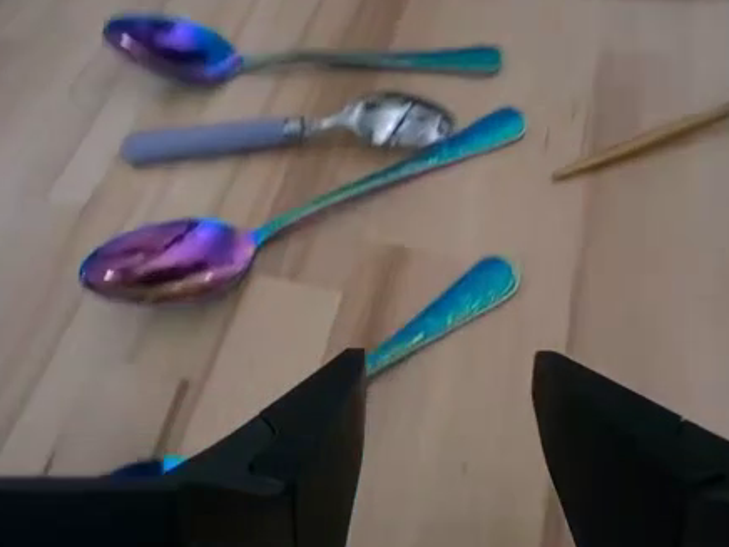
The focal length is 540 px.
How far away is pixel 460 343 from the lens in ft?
0.699

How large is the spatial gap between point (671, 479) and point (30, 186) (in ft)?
1.013

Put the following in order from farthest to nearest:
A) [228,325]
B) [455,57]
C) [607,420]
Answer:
[455,57], [228,325], [607,420]

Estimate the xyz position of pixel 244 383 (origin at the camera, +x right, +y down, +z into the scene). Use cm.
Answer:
(-4.7, 4.4, 21.8)

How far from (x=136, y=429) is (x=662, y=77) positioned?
0.290 m

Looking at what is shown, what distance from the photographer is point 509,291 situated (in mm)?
218

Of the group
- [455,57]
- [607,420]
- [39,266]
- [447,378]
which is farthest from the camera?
[455,57]

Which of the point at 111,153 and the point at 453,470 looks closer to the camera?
the point at 453,470

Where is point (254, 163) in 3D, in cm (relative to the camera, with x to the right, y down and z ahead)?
(-5.3, -5.4, 27.1)

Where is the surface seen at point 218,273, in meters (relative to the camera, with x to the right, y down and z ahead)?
(-0.060, 0.000, 0.228)

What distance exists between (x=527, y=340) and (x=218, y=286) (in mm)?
128

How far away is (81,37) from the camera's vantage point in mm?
334

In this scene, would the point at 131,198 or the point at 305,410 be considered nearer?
the point at 305,410

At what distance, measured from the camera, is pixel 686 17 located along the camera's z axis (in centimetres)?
27.9

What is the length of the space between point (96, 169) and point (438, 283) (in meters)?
0.183

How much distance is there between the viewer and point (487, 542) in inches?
7.04

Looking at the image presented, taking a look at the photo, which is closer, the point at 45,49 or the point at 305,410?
the point at 305,410

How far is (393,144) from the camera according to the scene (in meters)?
0.258

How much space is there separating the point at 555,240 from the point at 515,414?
0.257 feet

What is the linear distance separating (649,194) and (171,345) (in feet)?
0.712

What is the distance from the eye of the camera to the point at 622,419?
0.236 ft

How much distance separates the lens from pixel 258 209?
25.7 cm

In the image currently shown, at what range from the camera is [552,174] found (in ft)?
0.801
